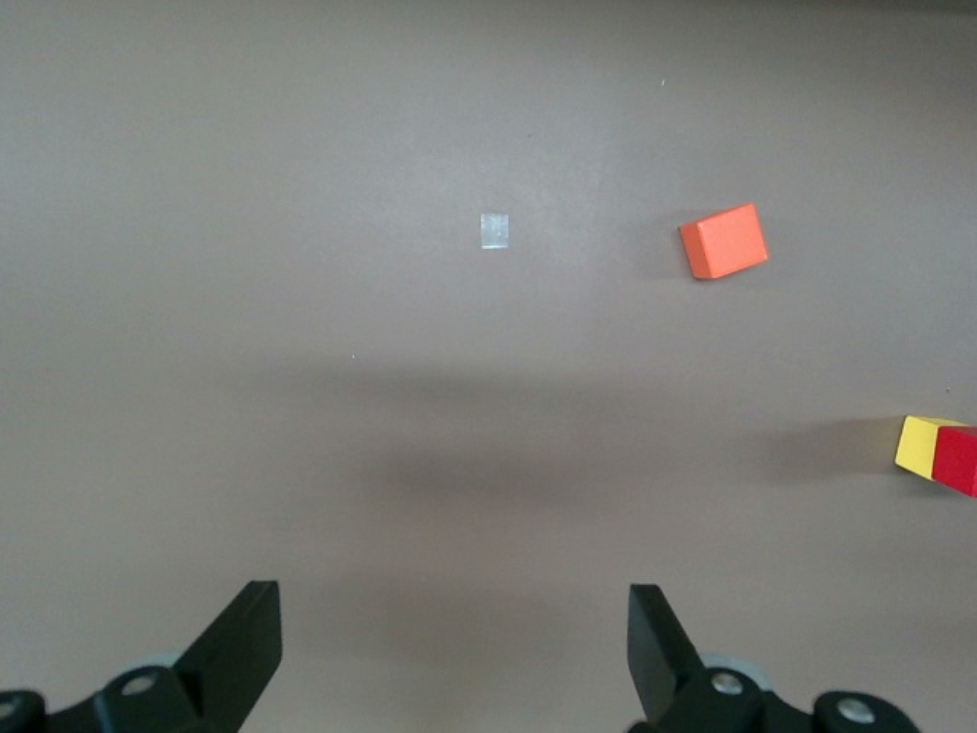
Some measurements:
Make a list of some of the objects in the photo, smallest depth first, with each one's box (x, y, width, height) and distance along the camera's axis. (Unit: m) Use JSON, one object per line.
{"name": "orange cube", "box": [679, 203, 89, 76], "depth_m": 0.490}
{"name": "small clear plastic square", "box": [481, 214, 27, 35], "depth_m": 0.533}
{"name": "yellow block", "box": [895, 415, 68, 66], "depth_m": 0.545}

